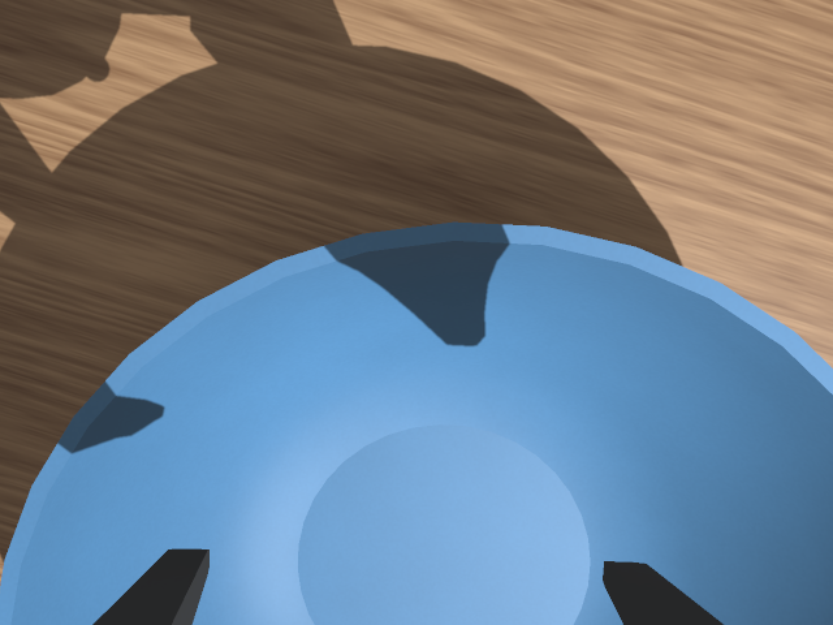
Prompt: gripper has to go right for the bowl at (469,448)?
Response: yes

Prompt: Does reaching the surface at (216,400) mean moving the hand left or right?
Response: left

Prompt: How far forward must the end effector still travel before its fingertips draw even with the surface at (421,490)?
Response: around 61 mm

